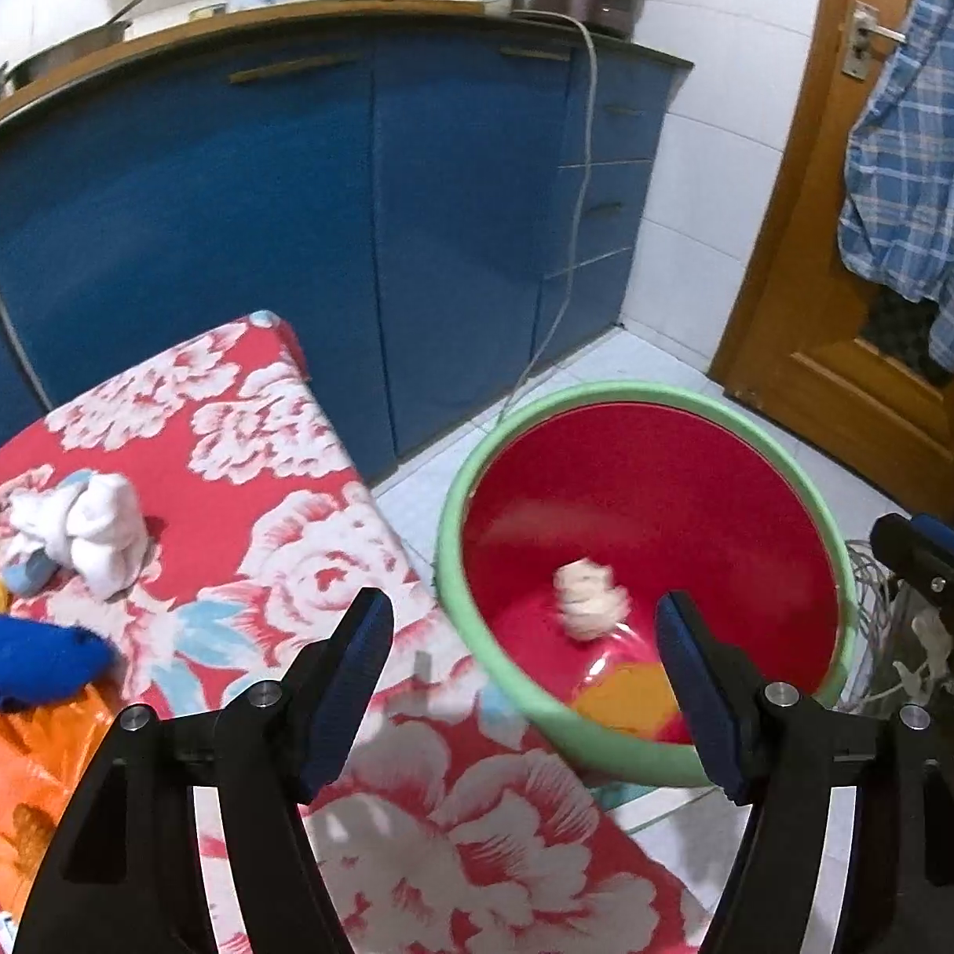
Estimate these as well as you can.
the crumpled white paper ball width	6.5 cm
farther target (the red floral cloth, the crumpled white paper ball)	the crumpled white paper ball
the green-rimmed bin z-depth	21.9 cm
